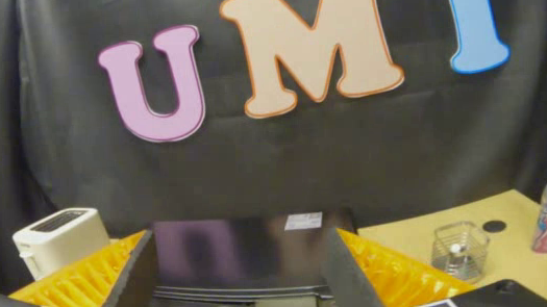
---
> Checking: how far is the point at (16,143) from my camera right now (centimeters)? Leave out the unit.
80.9
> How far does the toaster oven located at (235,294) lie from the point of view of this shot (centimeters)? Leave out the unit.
32.3
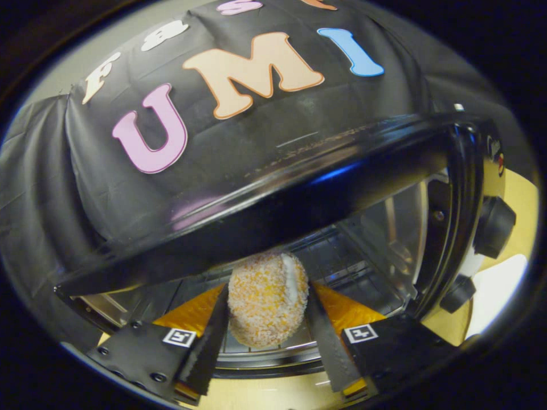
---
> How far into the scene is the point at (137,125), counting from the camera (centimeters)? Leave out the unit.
44.6
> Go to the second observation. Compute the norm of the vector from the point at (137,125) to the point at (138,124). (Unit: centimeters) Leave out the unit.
0.5
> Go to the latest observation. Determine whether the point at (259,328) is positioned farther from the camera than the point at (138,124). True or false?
False
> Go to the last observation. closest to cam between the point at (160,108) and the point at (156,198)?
point at (160,108)
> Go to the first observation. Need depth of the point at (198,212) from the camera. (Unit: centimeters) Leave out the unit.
84.3
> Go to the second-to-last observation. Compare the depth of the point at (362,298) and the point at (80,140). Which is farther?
point at (80,140)
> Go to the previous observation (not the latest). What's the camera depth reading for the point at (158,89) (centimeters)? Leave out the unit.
77.2
